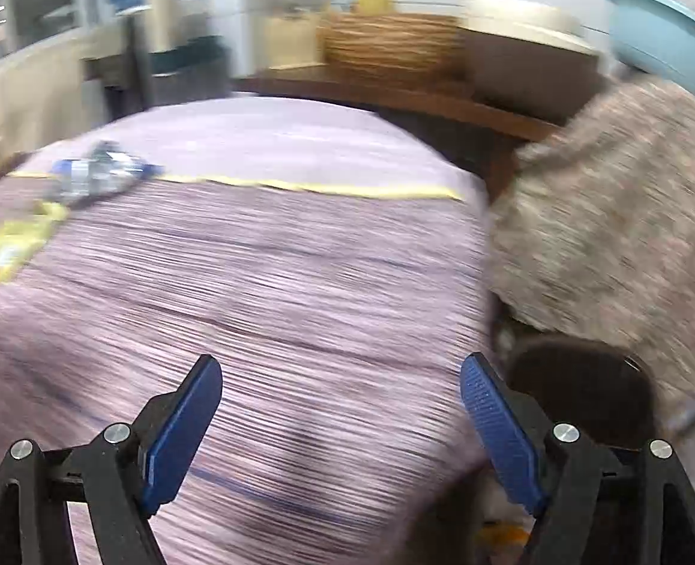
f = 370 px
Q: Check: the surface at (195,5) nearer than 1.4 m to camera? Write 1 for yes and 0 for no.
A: 1
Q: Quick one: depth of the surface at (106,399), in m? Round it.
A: 0.16 m.
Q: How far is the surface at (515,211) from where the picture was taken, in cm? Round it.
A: 59 cm from the camera.
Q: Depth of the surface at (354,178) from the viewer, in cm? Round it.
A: Its depth is about 32 cm.
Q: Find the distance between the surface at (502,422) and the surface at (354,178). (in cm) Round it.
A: Looks like 27 cm.
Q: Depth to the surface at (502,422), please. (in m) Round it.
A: Depth: 0.09 m.
